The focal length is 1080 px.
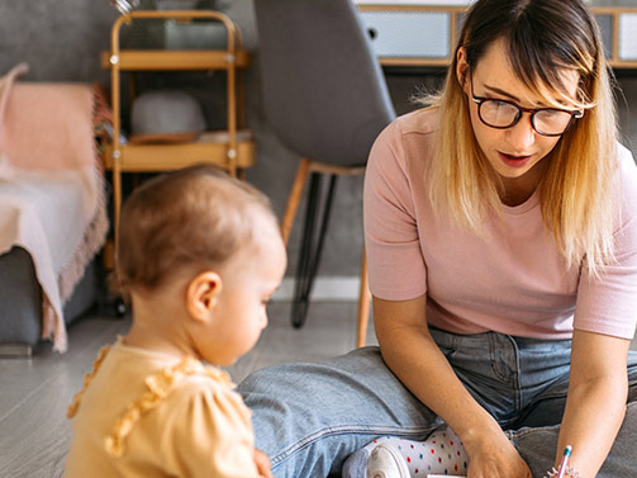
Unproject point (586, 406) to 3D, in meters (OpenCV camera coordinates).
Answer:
(0.33, 0.20, 1.28)

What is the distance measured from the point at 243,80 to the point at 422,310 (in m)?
2.07

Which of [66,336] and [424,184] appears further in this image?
[66,336]

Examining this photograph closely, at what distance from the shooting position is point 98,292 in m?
3.38

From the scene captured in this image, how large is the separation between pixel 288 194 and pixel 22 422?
1.61 m

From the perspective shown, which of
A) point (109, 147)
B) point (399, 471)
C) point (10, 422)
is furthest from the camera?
point (109, 147)

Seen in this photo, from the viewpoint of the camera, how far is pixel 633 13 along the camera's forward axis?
113 inches

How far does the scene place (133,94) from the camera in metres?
3.40

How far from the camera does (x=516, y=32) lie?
3.96 feet

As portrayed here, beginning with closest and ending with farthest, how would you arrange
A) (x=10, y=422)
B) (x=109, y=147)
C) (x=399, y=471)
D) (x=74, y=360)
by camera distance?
(x=399, y=471) → (x=10, y=422) → (x=74, y=360) → (x=109, y=147)

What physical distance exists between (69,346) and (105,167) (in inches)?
25.1

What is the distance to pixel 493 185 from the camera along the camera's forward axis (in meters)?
1.40

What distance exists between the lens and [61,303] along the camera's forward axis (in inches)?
108

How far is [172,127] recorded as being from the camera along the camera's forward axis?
10.2 feet

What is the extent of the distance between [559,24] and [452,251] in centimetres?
37

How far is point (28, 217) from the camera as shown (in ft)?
8.50

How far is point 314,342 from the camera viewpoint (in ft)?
9.03

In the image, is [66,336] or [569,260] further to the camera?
[66,336]

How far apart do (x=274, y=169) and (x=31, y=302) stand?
1.08m

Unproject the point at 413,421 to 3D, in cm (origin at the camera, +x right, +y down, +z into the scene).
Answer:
(13, 25, 144)

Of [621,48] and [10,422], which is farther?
[621,48]

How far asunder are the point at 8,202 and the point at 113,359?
1723mm

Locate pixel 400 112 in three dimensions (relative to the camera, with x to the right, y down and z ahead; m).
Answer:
(0.26, -0.40, 3.40)
